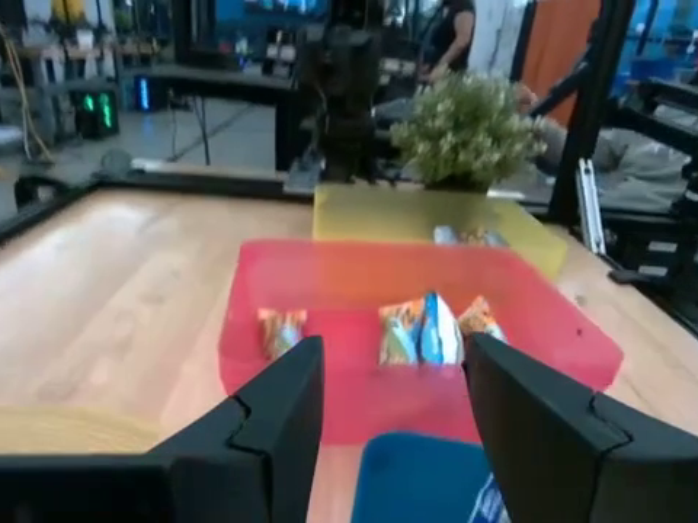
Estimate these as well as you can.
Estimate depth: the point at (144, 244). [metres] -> 0.561 metres
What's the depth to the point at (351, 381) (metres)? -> 0.265 metres
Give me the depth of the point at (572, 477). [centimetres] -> 6.4 centimetres
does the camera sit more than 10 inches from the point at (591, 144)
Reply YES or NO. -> YES
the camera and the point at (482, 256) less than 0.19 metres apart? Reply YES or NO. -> NO
